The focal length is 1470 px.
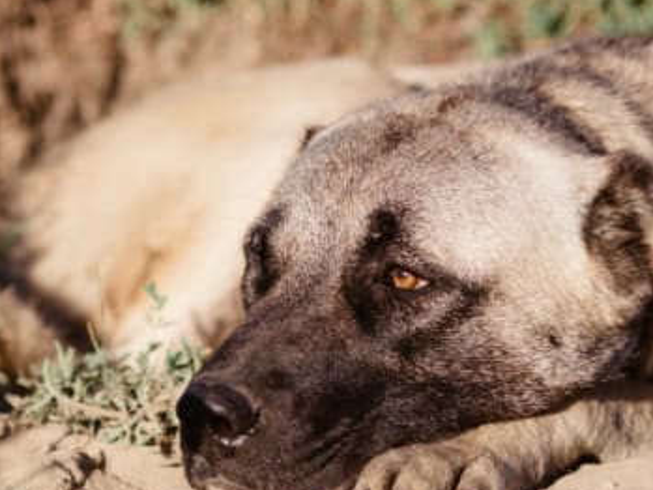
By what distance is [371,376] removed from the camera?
305cm

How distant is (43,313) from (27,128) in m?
1.19

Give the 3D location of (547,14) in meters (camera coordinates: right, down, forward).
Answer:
(0.82, -0.86, 5.36)

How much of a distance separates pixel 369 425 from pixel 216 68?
9.63ft

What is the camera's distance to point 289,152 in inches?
172

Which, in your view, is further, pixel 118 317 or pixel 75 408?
pixel 118 317

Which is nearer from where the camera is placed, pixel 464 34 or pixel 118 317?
pixel 118 317

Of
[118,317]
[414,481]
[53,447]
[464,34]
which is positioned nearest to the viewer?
[414,481]

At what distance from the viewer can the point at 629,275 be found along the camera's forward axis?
3.20 meters

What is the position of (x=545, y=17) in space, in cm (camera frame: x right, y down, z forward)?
(81, -84, 535)

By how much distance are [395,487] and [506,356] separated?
17.8 inches

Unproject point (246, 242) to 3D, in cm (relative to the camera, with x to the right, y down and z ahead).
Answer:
(-18, -1, 341)

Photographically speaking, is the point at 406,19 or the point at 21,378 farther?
the point at 406,19

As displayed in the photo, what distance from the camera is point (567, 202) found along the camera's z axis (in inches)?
126

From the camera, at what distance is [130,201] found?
186 inches

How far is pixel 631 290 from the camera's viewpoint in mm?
3199

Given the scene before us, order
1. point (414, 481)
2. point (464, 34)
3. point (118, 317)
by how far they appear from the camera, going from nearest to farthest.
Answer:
point (414, 481) < point (118, 317) < point (464, 34)

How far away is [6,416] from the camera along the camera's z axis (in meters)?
3.50

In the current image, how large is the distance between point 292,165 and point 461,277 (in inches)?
23.3

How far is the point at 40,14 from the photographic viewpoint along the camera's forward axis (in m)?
5.71

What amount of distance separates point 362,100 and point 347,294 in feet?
4.74

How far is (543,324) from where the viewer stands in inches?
124

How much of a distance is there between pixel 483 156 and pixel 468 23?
7.88ft
